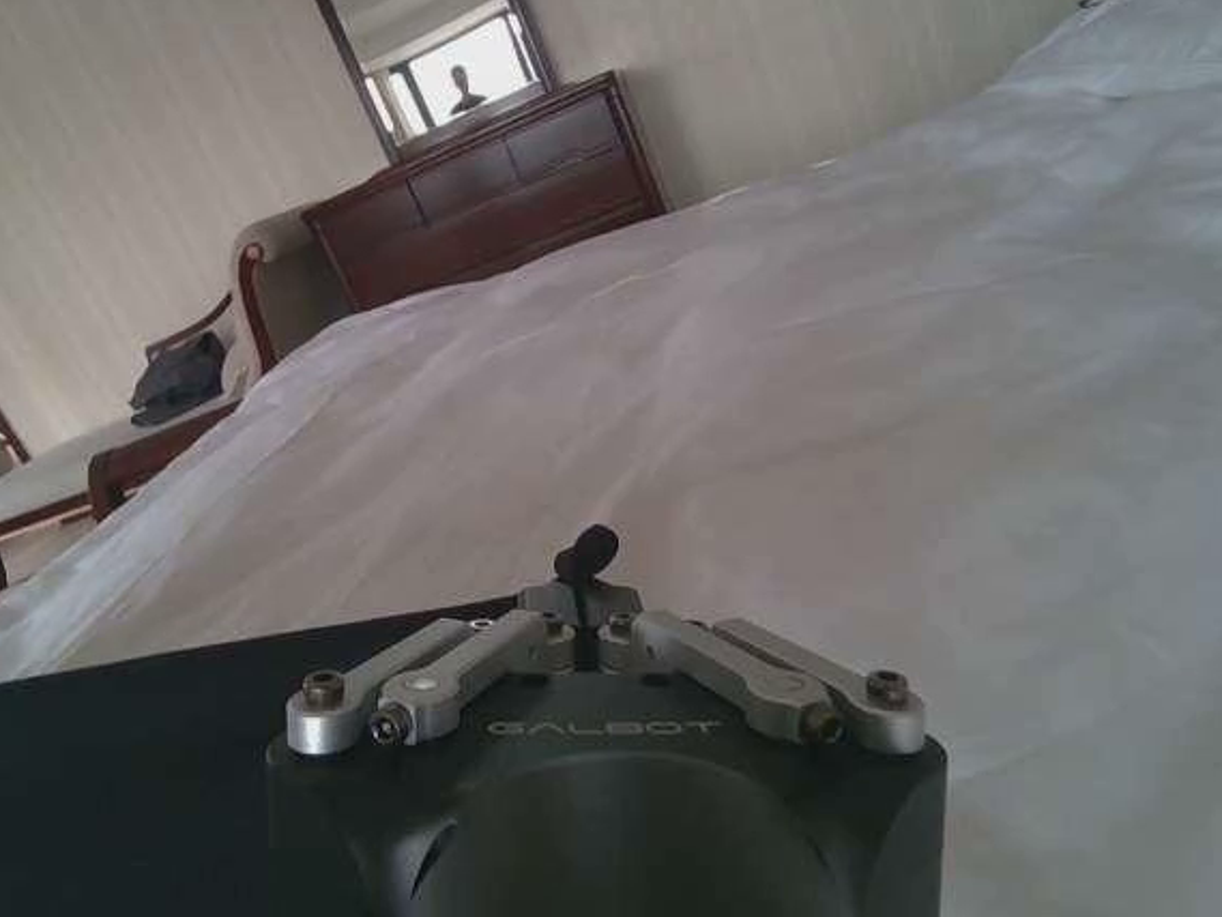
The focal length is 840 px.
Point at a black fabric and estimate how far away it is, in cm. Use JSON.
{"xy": [183, 379], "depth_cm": 314.5}
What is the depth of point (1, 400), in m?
4.026
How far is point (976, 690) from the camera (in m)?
0.240
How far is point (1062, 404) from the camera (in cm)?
34.5
